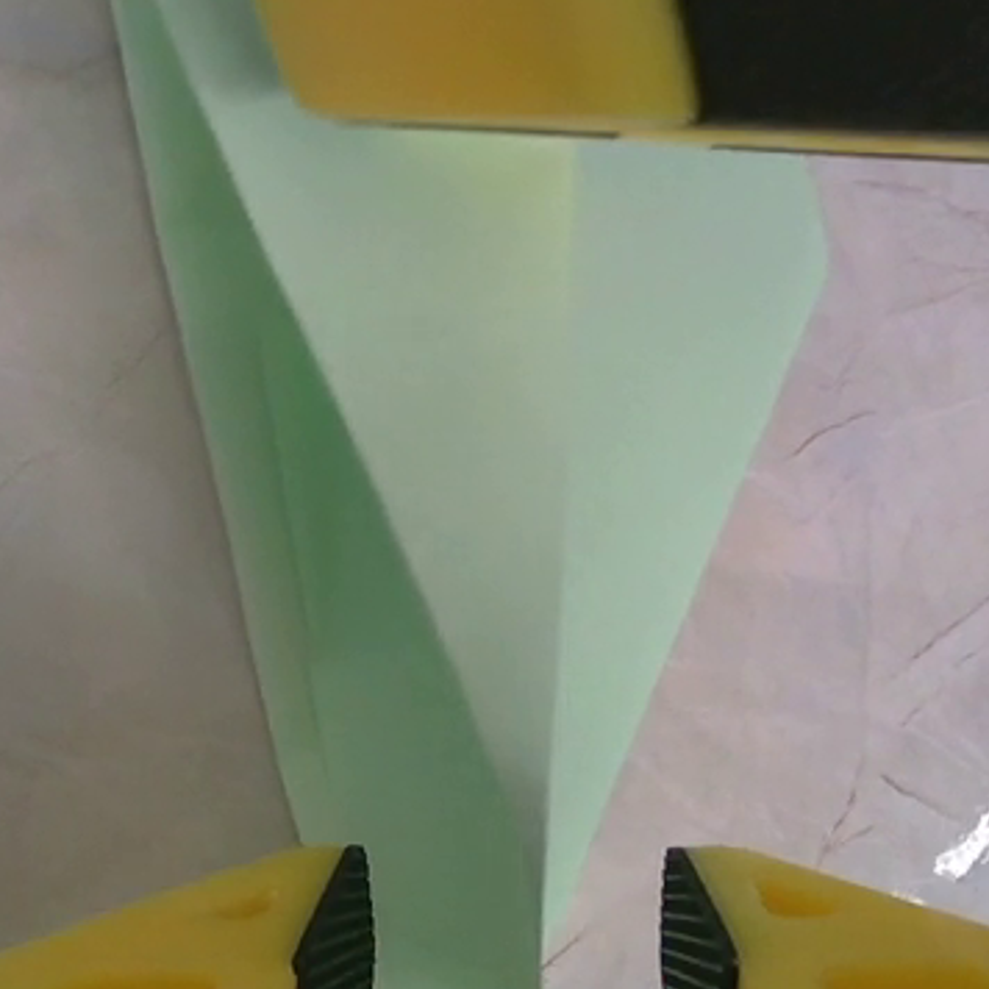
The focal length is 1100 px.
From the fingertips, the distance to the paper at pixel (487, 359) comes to 5.8 cm.
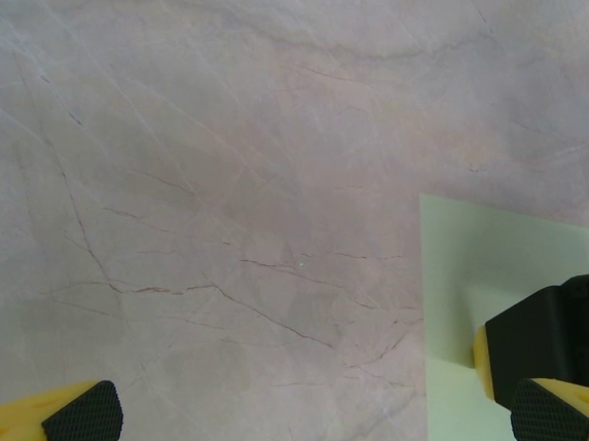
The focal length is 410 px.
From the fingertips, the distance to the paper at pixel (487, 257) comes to 18.2 cm.
